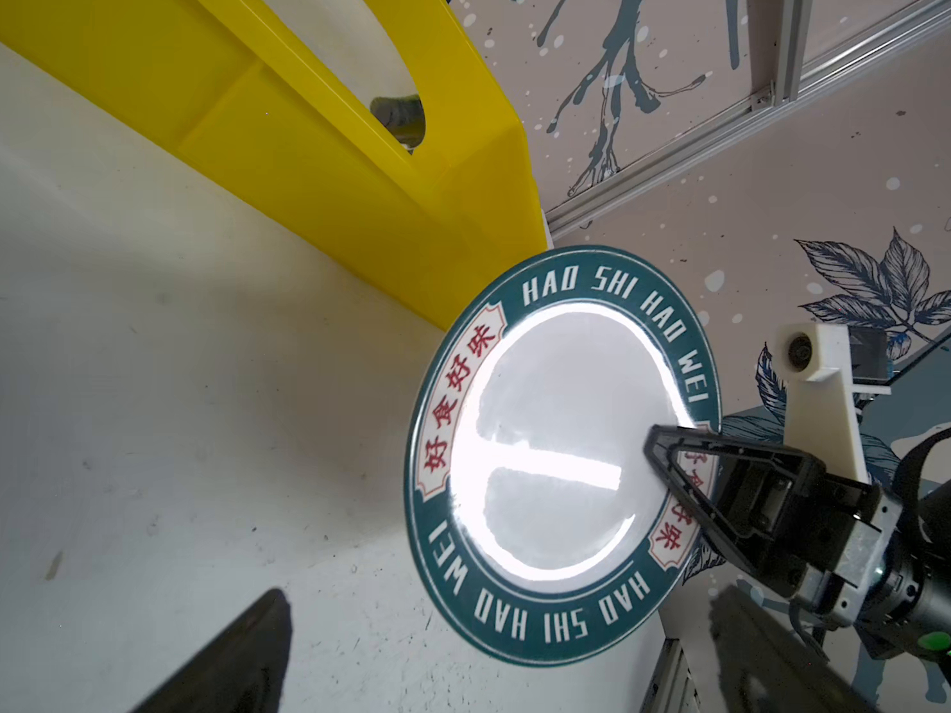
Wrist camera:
> How much should the claw move across and up or down to aim at the yellow plastic bin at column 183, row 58?
1. left by 13 cm; down by 11 cm
2. right by 13 cm; up by 11 cm
3. right by 13 cm; down by 11 cm
4. left by 13 cm; up by 11 cm
4
> Please estimate how far the lettered plate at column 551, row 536 lies ahead of the gripper tips along its pointing axis.
1. 21 cm
2. 9 cm
3. 14 cm
2
> How far does the TCP still need to travel forward to reach the level of the yellow plastic bin?
1. 16 cm
2. 23 cm
1
> The lettered plate on the left side of the tool?
1. Yes
2. No
2
